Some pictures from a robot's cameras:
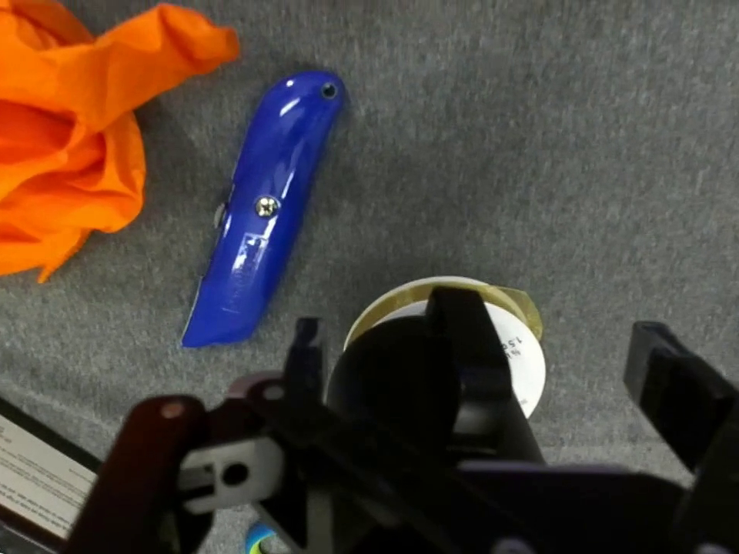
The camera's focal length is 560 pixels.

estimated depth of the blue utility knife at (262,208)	23.8 centimetres
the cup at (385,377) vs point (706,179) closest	The cup at (385,377)
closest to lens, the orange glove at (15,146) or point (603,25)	The orange glove at (15,146)
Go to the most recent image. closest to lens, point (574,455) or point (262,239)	Point (262,239)
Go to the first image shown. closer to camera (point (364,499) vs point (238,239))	Point (364,499)
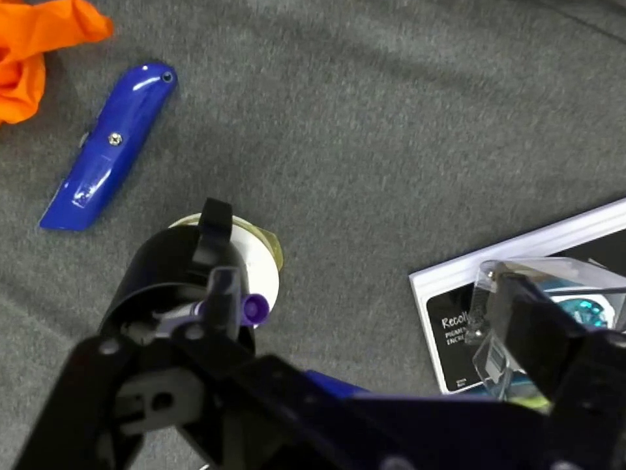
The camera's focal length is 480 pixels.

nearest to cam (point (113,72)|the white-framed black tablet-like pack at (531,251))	Point (113,72)
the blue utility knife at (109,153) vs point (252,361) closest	Point (252,361)
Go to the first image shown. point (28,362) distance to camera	28.1 centimetres
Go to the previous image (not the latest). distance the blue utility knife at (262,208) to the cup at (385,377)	8.9 centimetres
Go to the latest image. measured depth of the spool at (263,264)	34.8 centimetres
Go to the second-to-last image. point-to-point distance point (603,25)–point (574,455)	24.0 centimetres
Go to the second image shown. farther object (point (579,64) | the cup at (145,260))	Point (579,64)
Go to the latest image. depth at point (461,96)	35.5 centimetres
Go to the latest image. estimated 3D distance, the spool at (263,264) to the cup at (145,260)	10.3 centimetres
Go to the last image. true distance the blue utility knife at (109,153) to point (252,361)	26.3 centimetres
